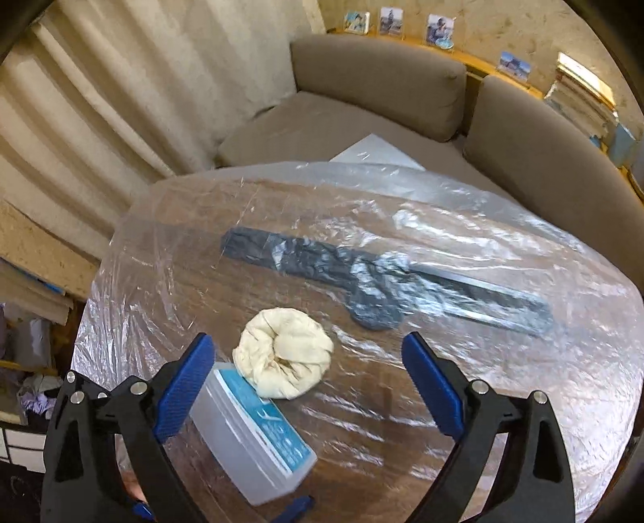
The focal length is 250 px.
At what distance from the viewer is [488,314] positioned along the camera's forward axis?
0.422ft

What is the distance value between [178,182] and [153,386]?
271 millimetres

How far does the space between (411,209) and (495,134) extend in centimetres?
76.3

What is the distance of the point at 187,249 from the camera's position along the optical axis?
214mm

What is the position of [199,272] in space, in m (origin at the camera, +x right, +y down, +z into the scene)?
(-0.095, 0.001, 0.200)

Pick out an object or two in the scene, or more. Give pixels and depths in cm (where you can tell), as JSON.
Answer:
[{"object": "crumpled cream paper ball", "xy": [284, 354], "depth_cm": 13.1}, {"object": "translucent plastic box", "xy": [254, 435]}, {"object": "white sheet", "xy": [378, 155], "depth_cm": 81.6}, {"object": "black crumpled plastic strip", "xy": [362, 282], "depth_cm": 16.0}, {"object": "grey sofa", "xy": [378, 89], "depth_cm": 78.8}, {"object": "shelf", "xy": [481, 65]}]

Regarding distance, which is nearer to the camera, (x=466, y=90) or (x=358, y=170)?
(x=358, y=170)

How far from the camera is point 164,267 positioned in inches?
8.44

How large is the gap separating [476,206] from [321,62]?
1207mm

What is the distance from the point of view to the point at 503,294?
130 millimetres

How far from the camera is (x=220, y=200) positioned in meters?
0.23

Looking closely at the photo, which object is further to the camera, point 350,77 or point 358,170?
point 350,77

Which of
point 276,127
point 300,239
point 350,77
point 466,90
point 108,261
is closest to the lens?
point 300,239

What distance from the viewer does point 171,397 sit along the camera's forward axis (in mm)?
68

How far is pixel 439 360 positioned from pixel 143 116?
123.8 centimetres

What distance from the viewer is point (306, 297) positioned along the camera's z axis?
16.7 centimetres

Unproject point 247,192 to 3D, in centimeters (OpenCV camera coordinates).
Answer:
(-5.9, -7.5, 22.1)

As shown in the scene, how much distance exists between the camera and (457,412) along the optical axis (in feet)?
0.20
